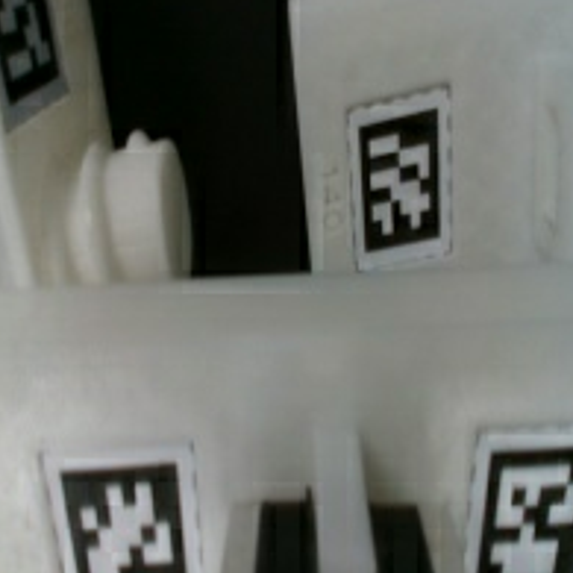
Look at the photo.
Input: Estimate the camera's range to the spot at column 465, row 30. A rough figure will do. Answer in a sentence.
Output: The scene depth at the spot at column 465, row 30 is 0.11m.
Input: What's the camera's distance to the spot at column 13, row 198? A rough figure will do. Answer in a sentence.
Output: The distance from the camera to the spot at column 13, row 198 is 0.09m.
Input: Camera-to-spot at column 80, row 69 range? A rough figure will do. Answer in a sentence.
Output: The spot at column 80, row 69 appears at a camera distance of 0.12m.
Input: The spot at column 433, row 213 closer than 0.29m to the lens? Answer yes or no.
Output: Yes
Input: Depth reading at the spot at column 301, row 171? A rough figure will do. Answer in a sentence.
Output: Along the camera's viewing axis, the spot at column 301, row 171 is 0.13m out.
